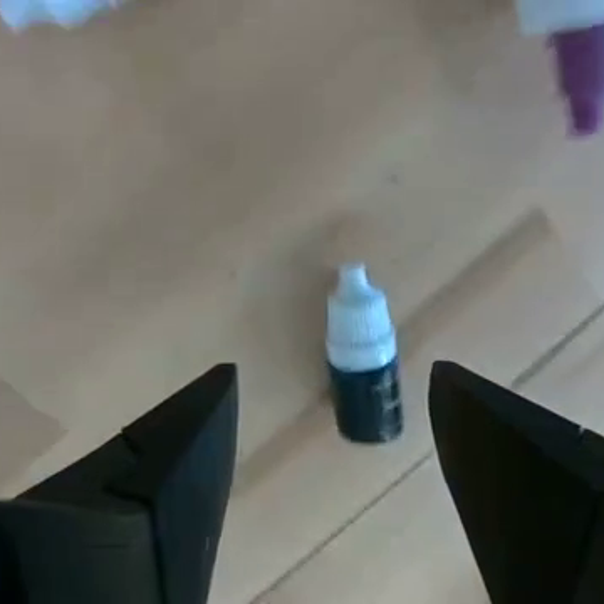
Q: Going 2.1 inches along the direction the fingers point: short of the white cap located at (361, 344) still?
A: No.
